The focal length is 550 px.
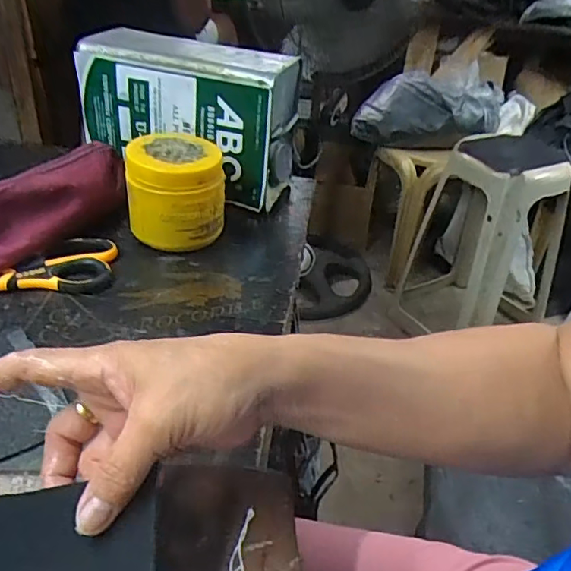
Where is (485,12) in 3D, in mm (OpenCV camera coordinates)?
(580, -791, 1605)

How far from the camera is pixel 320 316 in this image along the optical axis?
5.344ft

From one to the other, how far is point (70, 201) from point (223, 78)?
7.88 inches

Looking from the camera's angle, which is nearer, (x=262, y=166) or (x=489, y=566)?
(x=489, y=566)

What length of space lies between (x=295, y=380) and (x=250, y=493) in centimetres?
8.7

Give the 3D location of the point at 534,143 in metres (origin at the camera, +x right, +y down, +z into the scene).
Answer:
(0.662, -0.378, 1.471)

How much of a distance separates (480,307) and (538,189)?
0.343 m

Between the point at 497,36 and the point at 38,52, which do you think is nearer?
the point at 497,36

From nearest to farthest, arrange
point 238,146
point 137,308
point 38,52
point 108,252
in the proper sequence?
point 137,308
point 108,252
point 238,146
point 38,52

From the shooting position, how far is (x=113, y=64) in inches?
23.77

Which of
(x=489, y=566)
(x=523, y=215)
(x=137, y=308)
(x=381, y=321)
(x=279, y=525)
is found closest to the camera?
(x=279, y=525)

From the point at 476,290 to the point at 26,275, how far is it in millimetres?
1160

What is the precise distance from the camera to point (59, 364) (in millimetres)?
276

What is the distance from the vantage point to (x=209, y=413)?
0.845 feet

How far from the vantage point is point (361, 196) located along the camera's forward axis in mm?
1870

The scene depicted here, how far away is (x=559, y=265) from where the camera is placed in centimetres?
167.8

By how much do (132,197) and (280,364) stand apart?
0.316 meters

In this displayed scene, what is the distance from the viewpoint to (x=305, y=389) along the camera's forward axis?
0.285 meters

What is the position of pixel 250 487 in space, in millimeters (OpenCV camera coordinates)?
(-20, 118, 322)

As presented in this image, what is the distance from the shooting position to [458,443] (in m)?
0.312

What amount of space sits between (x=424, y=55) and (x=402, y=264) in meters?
0.620

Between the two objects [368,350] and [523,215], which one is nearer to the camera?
[368,350]

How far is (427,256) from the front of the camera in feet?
6.373
